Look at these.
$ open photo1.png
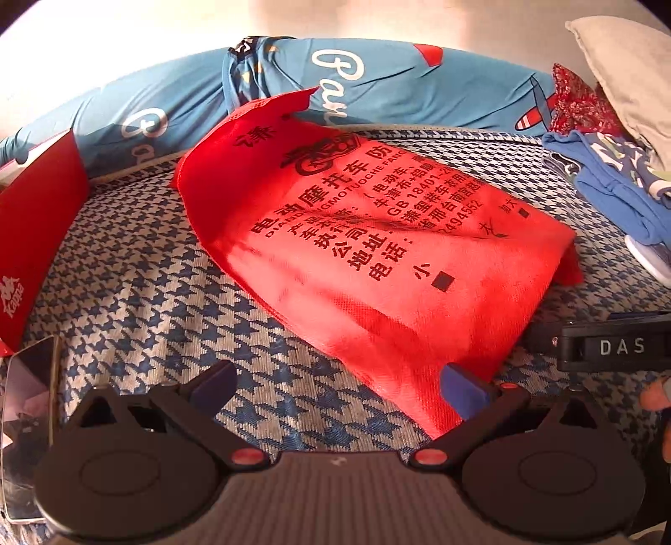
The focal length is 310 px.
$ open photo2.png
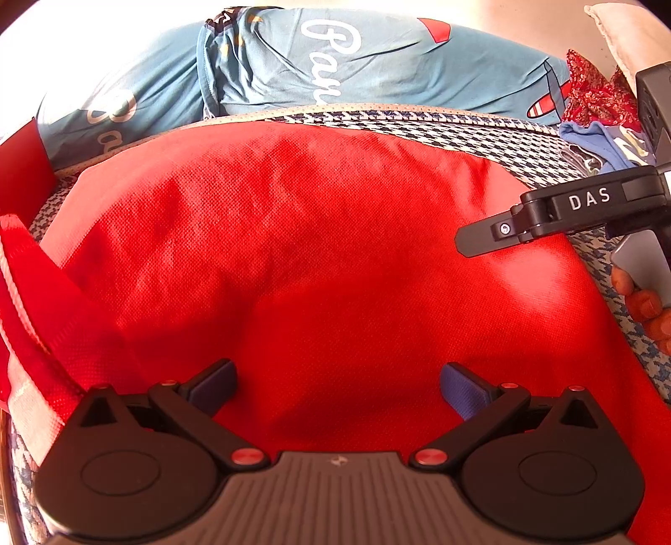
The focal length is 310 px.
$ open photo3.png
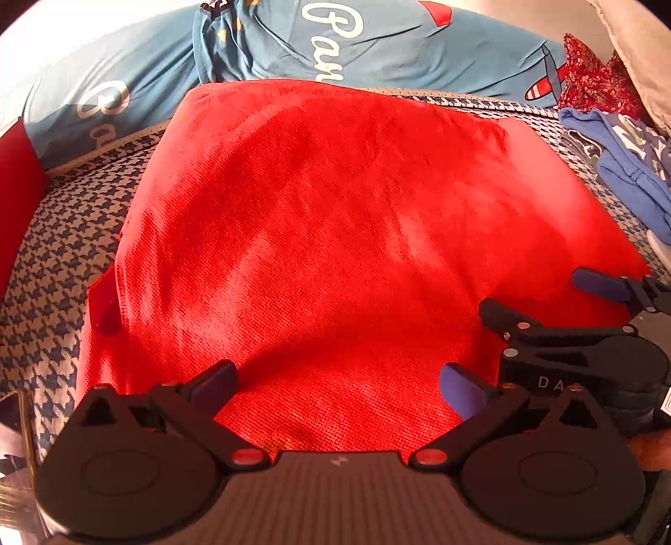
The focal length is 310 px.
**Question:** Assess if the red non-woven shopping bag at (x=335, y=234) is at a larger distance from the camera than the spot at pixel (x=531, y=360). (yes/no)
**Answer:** yes

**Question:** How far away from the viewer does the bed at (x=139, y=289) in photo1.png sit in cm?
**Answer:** I'd say 24.3 centimetres.

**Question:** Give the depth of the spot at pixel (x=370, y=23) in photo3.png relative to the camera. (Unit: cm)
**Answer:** Close to 31.1 centimetres.

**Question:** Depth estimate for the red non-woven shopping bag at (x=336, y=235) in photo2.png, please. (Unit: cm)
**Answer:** Looks like 20.0 centimetres.

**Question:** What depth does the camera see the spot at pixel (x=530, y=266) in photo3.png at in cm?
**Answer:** It's roughly 21.7 centimetres from the lens.

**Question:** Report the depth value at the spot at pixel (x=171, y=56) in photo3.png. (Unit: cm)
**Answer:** Roughly 26.3 centimetres from the viewpoint.

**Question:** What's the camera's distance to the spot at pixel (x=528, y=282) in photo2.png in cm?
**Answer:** I'd say 18.7 centimetres.

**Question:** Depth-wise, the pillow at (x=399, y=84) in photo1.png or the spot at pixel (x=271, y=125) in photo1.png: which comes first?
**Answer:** I'd say the spot at pixel (x=271, y=125) in photo1.png.

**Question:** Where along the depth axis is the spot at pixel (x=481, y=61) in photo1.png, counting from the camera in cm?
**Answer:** 43.3 centimetres.

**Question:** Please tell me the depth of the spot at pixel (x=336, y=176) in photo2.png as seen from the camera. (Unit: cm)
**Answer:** Depth: 20.4 centimetres.

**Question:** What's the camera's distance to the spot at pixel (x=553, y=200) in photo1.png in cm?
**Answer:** About 34.6 centimetres from the camera.

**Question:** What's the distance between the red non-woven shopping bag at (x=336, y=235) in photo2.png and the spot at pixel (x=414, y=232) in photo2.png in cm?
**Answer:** The distance is about 5.8 centimetres.

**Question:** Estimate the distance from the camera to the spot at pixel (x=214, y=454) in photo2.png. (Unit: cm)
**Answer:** Close to 6.2 centimetres.

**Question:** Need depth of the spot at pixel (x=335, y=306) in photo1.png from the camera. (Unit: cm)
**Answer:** Looks like 20.5 centimetres.

